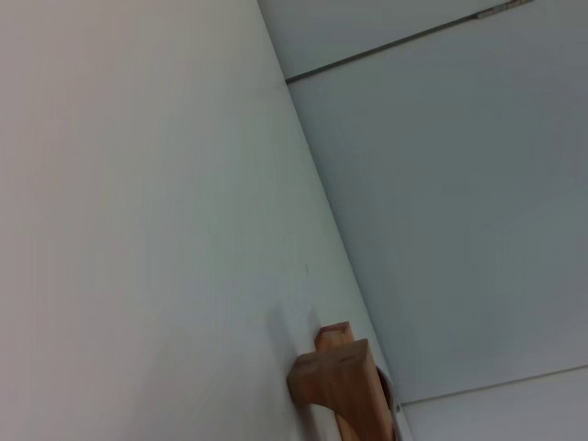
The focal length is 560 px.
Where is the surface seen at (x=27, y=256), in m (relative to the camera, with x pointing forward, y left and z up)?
(0.088, 0.041, -0.005)

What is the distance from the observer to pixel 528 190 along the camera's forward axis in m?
0.534

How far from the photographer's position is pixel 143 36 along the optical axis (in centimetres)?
17.2

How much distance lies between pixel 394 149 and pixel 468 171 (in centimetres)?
7.3

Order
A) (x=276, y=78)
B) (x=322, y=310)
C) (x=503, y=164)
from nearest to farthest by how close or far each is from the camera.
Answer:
(x=322, y=310), (x=276, y=78), (x=503, y=164)

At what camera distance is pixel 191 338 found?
5.34 inches

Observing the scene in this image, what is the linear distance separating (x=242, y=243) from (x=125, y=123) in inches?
3.05

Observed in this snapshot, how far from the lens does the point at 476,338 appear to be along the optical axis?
602 mm

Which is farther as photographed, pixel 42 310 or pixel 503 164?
pixel 503 164

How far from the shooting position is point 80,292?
0.098 m

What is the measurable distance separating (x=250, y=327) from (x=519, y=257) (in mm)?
451

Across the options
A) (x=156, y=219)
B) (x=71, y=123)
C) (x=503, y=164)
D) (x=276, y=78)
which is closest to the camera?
(x=71, y=123)

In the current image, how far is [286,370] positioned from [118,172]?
112 mm

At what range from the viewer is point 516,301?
58.2 centimetres

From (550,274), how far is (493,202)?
0.100 m

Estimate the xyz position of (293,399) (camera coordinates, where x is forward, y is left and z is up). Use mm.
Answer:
(203, -2, -64)

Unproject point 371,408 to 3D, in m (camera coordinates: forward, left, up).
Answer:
(0.192, -0.028, -0.063)

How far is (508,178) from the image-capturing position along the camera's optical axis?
0.531 m

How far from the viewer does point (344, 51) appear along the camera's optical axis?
493 millimetres

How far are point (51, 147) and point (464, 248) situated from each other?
511 mm

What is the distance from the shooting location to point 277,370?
19.7 centimetres

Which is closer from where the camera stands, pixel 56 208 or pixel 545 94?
pixel 56 208

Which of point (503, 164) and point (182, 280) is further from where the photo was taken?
point (503, 164)
